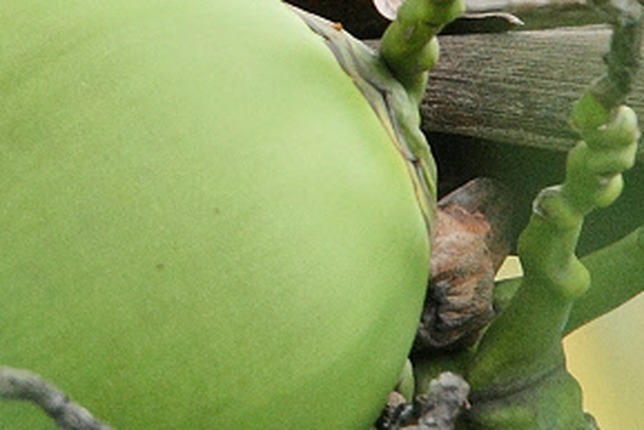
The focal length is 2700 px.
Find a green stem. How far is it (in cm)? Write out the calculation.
Location: (558, 248)
Edges: (489, 391), (618, 105)
Apparent span = √((618 - 489)² + (391 - 105)²) = 314 px
Actual span ≈ 6.0 cm
Depth = focal length × actual span / apparent span = 2700 × 6.0 / 314 = 51.6 cm
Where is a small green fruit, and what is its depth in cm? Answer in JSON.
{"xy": [70, 268], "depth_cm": 48.2}
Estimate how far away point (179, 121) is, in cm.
49.0
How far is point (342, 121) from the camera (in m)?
0.503
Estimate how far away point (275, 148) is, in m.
0.492
